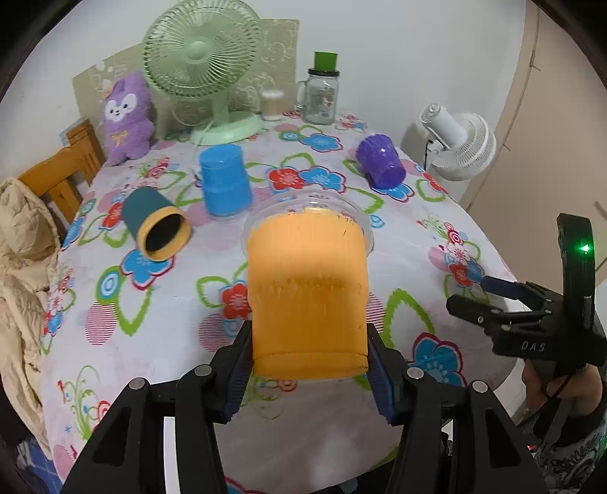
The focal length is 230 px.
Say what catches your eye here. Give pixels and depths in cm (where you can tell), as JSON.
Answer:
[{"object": "orange cup", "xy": [307, 292], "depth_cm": 9.1}, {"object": "small white container", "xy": [271, 104], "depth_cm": 46.5}, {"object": "green lid", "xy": [326, 61]}, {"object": "flowered table", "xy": [159, 361], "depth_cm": 17.7}, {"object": "white fan", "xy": [460, 143], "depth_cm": 57.0}, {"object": "purple cup", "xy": [381, 162], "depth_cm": 31.0}]

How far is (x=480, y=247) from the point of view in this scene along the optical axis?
0.29 meters

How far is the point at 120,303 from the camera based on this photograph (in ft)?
0.67

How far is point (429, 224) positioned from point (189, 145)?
0.49 meters

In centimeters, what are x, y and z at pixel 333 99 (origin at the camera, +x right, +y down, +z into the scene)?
(6.5, -38.6, 44.2)

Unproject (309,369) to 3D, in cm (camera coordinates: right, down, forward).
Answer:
(0.1, 4.0, 8.3)

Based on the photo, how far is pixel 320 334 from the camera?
8.7 centimetres

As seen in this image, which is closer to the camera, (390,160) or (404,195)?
(390,160)

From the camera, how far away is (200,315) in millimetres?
209

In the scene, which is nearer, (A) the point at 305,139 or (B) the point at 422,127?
(A) the point at 305,139

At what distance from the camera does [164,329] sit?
196mm

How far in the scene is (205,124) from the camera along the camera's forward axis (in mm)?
434

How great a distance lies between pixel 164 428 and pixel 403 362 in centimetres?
20.2

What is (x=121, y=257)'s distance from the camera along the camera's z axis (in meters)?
0.24

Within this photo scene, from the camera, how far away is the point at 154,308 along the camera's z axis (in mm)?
207

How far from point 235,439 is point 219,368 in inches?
5.03

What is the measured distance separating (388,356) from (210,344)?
166mm
